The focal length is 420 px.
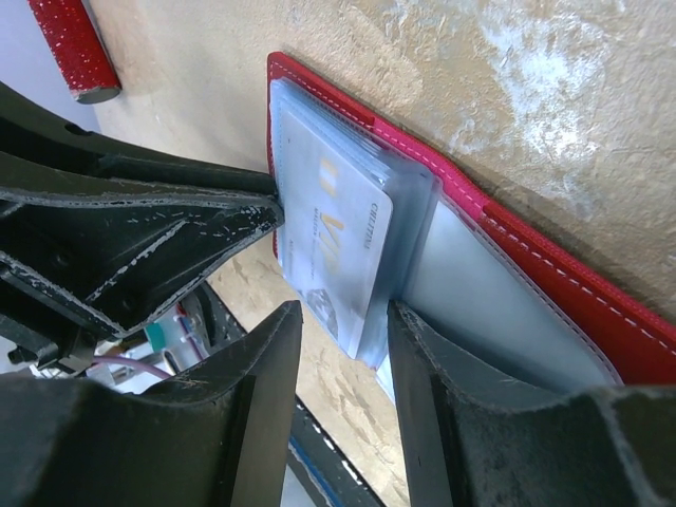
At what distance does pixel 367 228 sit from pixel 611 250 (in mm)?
62

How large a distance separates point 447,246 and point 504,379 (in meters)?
0.045

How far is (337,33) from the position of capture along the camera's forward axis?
0.124m

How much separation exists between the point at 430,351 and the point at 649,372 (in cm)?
4.4

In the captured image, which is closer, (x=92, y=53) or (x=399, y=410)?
(x=399, y=410)

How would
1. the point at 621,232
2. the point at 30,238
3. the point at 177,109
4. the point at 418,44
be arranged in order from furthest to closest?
1. the point at 177,109
2. the point at 30,238
3. the point at 418,44
4. the point at 621,232

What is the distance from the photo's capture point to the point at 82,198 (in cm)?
13.3

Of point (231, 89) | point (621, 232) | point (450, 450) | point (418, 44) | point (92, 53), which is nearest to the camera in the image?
point (450, 450)

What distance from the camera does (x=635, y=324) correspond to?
3.22 inches

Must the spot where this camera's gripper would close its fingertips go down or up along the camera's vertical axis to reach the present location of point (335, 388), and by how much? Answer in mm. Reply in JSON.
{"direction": "down", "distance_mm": 53}

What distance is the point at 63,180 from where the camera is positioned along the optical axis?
5.28 inches

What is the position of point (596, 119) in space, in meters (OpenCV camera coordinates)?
(0.047, -0.026, 0.078)

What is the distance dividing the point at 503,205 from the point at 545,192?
0.038 ft

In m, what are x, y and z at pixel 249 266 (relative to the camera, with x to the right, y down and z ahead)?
(-0.063, 0.004, 0.271)

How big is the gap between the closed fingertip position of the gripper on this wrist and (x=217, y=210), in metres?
0.060

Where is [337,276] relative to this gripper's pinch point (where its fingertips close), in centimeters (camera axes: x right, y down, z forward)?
(-0.2, -1.2, 0.1)

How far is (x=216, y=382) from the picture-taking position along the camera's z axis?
7.6cm

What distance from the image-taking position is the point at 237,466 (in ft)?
0.216

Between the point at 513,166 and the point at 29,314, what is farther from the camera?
the point at 29,314

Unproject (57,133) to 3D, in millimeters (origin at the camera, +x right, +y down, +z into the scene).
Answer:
(-105, -46, 149)

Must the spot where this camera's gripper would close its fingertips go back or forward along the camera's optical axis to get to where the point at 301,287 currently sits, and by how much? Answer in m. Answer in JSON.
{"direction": "forward", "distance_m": 0.033}

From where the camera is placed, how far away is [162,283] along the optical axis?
0.170 meters

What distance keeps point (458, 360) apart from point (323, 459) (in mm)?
237

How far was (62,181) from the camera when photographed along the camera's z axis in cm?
13.3

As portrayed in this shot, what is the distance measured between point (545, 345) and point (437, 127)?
0.060 m

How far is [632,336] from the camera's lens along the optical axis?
3.26 inches
